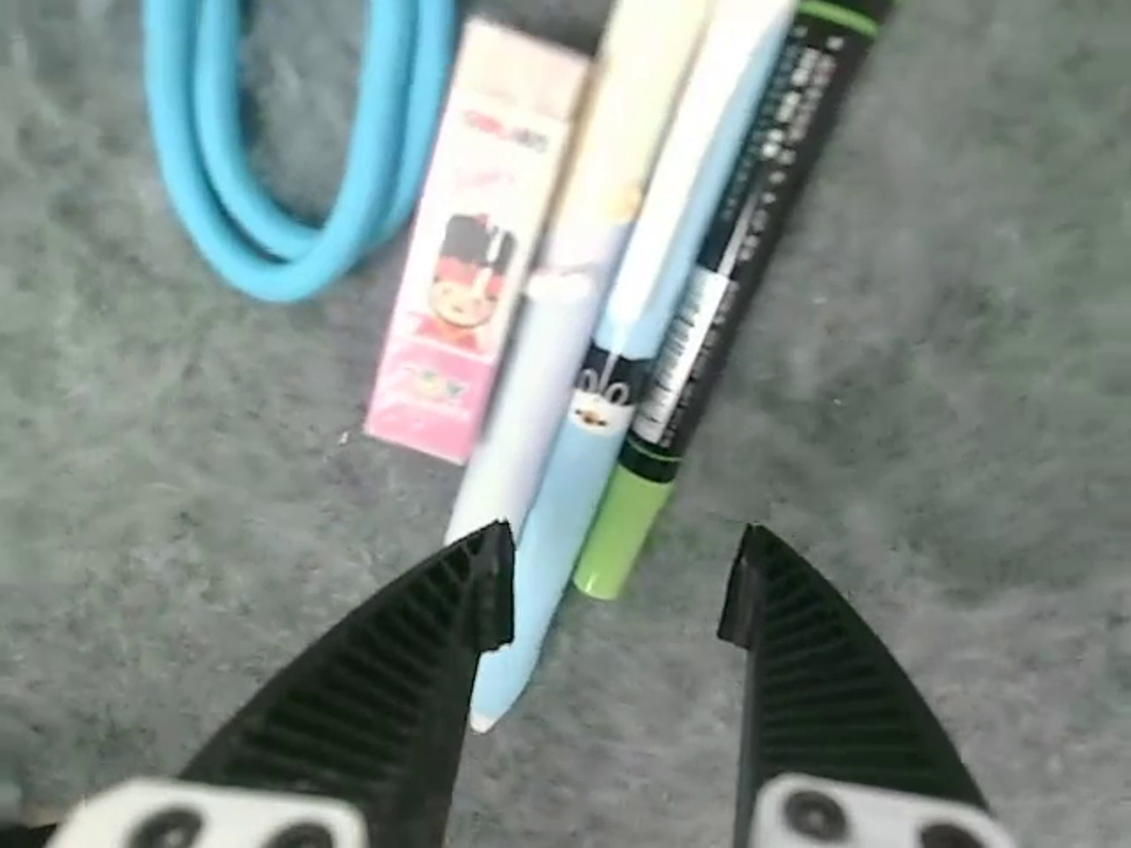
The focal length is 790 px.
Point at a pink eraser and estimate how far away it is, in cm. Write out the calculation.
Position in the image: (516, 83)
Edge pixels: (419, 450), (529, 37)
Apparent span = √((529 − 419)² + (450 − 37)²) = 427 px
Real span ≈ 5.9 cm
Depth = focal length × real span ÷ apparent span = 790 × 5.9 ÷ 427 = 10.9 cm
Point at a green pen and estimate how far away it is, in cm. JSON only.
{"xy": [831, 39], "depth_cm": 10.9}
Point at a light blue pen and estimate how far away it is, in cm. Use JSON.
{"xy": [748, 30], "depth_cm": 10.9}
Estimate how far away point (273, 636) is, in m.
0.155
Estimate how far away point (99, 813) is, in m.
0.070
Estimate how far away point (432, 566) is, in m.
0.115
